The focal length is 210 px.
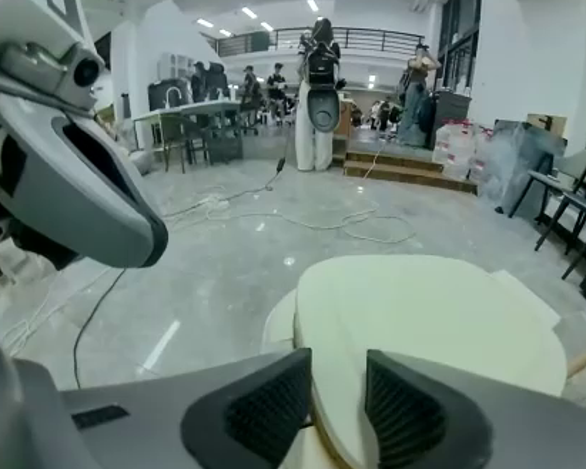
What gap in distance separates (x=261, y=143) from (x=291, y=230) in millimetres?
2220

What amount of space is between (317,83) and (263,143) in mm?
1295

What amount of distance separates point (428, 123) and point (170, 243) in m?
3.264

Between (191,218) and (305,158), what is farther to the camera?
(305,158)

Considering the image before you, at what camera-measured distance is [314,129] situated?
216.7 centimetres

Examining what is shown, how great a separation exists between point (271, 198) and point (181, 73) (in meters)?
3.259

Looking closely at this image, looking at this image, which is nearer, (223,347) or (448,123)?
(223,347)

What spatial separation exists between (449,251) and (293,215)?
0.922m

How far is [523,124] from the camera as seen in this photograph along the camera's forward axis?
987mm

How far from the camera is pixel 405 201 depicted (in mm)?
1509

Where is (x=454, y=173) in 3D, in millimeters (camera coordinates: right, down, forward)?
(1678, -695, 1849)

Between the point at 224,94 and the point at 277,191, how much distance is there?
1994mm

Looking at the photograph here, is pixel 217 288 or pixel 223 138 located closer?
pixel 217 288

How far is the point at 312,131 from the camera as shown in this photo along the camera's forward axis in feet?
7.137

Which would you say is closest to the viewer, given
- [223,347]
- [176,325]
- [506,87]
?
[223,347]

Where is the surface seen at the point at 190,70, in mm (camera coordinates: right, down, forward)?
(-1731, -2569, 2948)

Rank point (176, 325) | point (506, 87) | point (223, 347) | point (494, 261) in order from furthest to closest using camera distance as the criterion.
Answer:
1. point (506, 87)
2. point (494, 261)
3. point (176, 325)
4. point (223, 347)

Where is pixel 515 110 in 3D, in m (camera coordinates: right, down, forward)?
(2.480, -1.556, 1.497)

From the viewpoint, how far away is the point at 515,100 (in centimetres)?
147.4

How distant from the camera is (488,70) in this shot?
196.0 centimetres

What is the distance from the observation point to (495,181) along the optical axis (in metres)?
1.398

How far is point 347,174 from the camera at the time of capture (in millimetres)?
2169

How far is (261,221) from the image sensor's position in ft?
4.200
